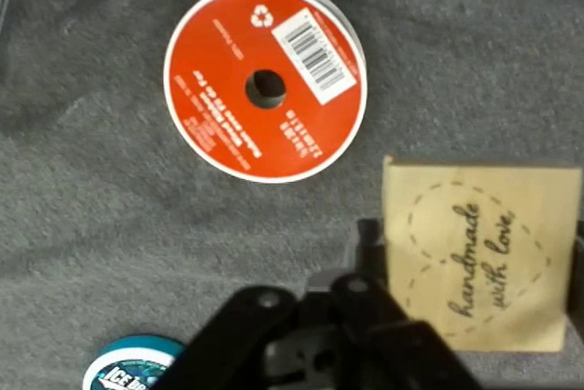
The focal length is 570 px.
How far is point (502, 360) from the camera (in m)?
0.399
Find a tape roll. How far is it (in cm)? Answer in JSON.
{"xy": [265, 72], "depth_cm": 29.2}
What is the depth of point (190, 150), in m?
0.323
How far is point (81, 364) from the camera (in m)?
0.388
